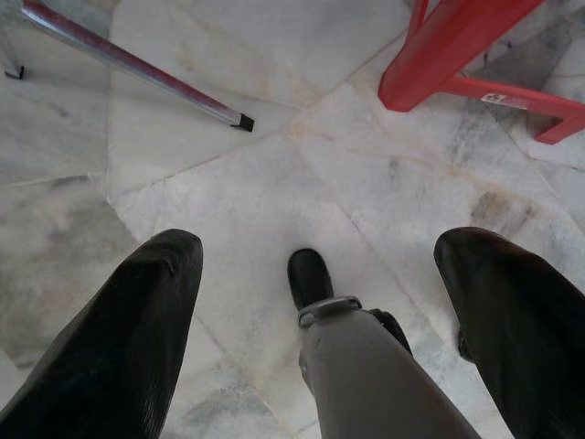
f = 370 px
How far away does the marble floor at (273, 165) sit from the point where this was shot?
Roughly 64.9 cm
Estimate the camera's range to the surface at (46, 151).
Roughly 64.5 cm
How far does the camera sit from the surface at (249, 296)?
Roughly 64.8 cm
Can you tell how far the surface at (271, 177) is from the camera?
Roughly 64.9 cm
Tell me how far into the scene the surface at (10, 150) sits, measured from the camera.
Roughly 64.7 cm
